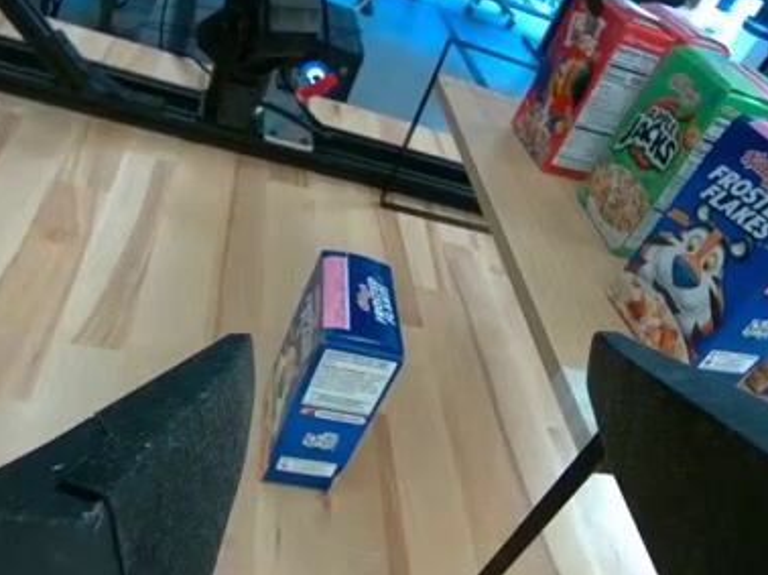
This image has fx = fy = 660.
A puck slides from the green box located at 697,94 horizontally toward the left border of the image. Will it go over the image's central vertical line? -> Yes
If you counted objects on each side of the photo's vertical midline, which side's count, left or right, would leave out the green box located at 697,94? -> Left
